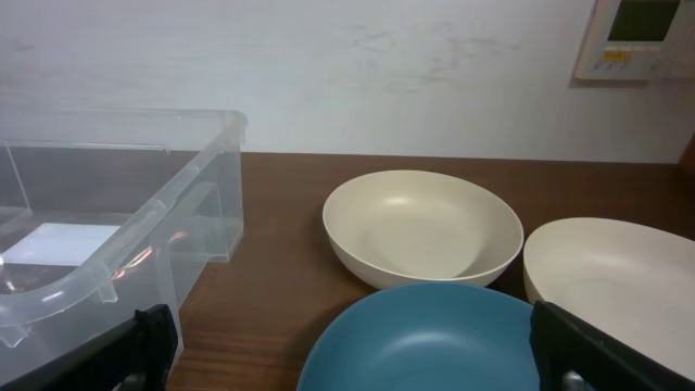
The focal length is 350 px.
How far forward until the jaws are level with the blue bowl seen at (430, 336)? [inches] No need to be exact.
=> Still 5 in.
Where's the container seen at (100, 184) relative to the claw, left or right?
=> Left.
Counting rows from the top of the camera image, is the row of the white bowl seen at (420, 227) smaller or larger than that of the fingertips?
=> The row number is smaller for the white bowl seen at (420, 227).
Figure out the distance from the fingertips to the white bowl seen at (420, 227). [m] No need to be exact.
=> Around 0.34 m to the white bowl seen at (420, 227).
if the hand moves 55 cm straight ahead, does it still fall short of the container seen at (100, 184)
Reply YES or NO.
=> NO
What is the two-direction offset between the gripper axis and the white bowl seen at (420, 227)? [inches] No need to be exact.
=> The in-plane displacement from the gripper axis to the white bowl seen at (420, 227) amounts to 4 in right and 5 in down.
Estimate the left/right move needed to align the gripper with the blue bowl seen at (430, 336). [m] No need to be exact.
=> 0.07 m right, more or less.
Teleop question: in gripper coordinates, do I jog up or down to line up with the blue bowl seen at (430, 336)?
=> In the gripper frame, the vertical direction toward the blue bowl seen at (430, 336) is down.
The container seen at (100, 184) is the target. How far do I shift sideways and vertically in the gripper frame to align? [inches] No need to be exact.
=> To line the gripper up with the container seen at (100, 184) in its own frame, it should move 11 in left and 4 in down.
